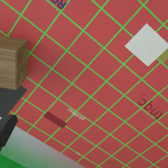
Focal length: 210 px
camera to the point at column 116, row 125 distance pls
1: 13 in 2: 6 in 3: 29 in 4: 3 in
1

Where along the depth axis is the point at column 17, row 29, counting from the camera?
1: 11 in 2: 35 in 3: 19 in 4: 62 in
1

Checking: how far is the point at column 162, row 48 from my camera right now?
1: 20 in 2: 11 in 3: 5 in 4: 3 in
2

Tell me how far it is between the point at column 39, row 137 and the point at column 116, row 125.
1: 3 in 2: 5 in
2

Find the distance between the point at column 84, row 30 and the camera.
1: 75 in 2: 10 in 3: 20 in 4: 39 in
2

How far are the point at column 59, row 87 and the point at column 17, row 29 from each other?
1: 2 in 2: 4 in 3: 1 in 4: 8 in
2

